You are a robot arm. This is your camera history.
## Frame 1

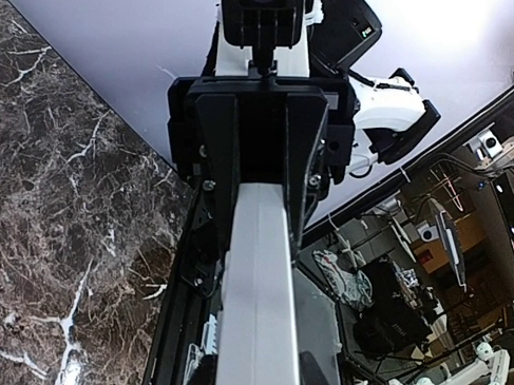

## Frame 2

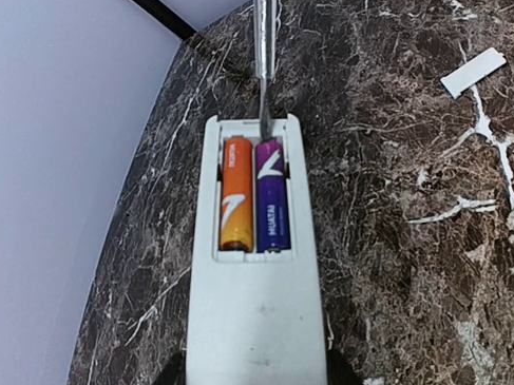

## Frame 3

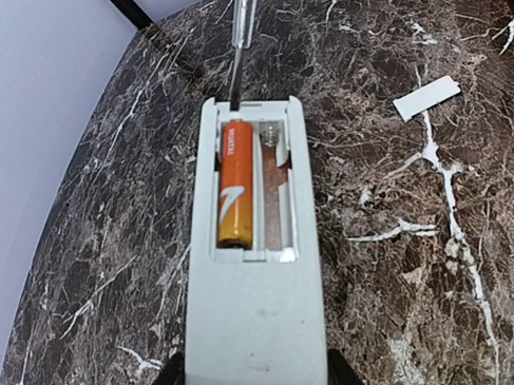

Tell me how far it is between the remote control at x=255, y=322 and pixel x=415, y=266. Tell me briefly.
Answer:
Around 20 cm, point to point.
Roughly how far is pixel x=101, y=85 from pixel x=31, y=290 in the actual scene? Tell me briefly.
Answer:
My estimate is 45 cm.
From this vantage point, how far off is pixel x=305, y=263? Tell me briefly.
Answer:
9 cm from the camera.
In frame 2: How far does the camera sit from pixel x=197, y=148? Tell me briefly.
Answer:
The camera is 52 cm from pixel x=197, y=148.
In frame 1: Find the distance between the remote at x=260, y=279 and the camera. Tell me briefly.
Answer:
The depth is 10 cm.
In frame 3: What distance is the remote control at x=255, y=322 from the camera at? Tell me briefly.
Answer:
That's 9 cm.
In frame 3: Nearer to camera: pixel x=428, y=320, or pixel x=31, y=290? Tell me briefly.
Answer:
That's pixel x=428, y=320.
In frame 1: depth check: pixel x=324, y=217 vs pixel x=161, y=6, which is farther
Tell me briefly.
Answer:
Pixel x=324, y=217 is the more distant one.
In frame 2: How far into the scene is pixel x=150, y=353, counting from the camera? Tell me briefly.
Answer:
40 cm from the camera.
